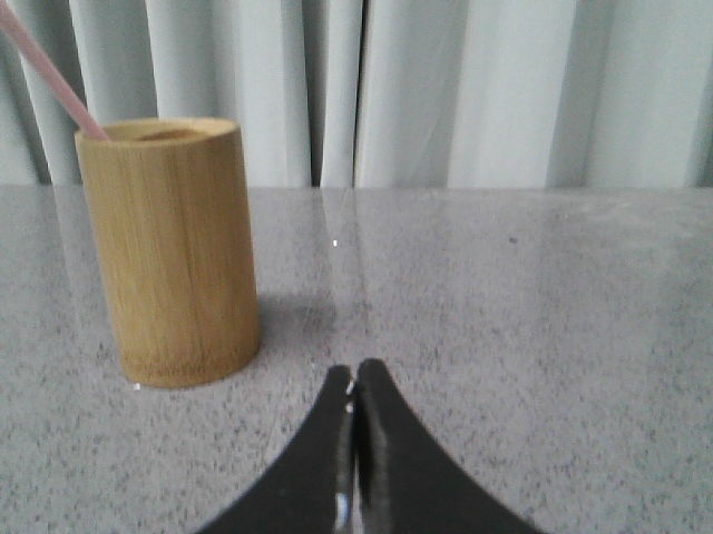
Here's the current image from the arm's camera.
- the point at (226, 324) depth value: 290 millimeters
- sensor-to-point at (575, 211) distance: 578 millimeters
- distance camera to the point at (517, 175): 676 millimeters
